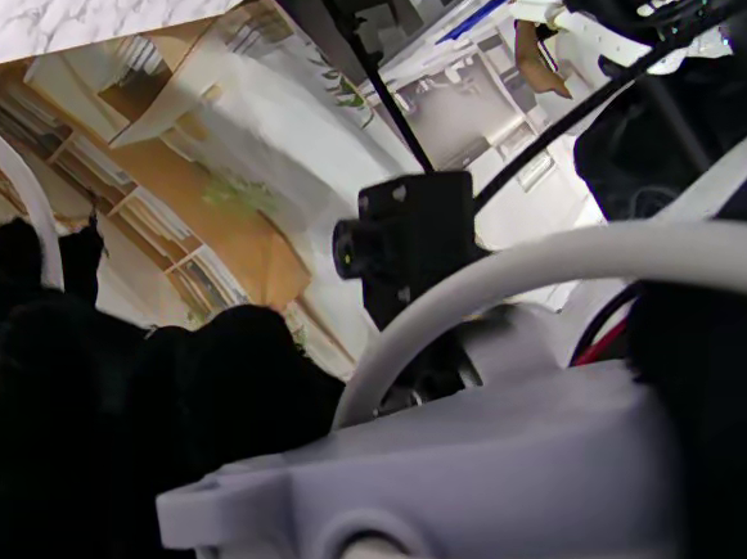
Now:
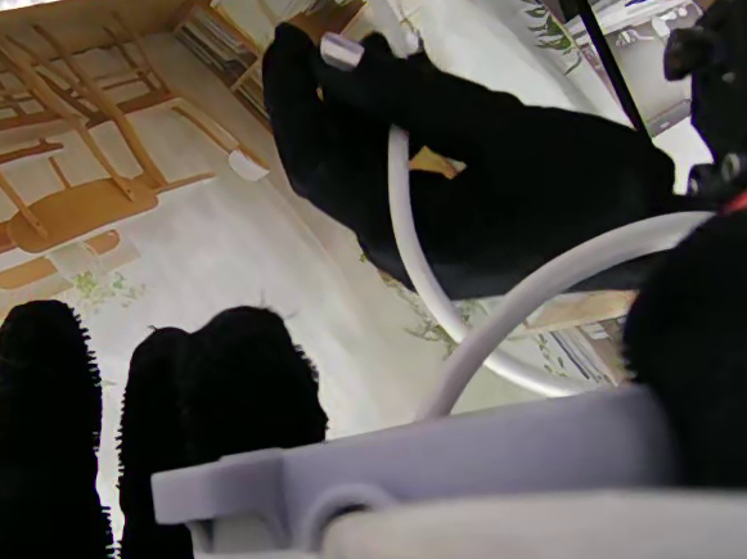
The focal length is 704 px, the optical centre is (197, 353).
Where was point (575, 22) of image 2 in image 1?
[365, 83]
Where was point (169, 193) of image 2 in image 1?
out of view
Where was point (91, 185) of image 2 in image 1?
out of view
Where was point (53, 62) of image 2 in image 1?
out of view
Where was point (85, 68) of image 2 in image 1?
out of view
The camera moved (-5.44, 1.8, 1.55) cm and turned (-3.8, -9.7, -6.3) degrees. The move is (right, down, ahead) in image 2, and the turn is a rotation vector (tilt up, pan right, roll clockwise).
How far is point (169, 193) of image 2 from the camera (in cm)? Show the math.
In image 1: out of view, so can't triangulate
Depth by eye ≈ 80.8 cm
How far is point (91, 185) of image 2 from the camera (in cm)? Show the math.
In image 1: out of view, so can't triangulate
Depth by eye ≈ 77.0 cm
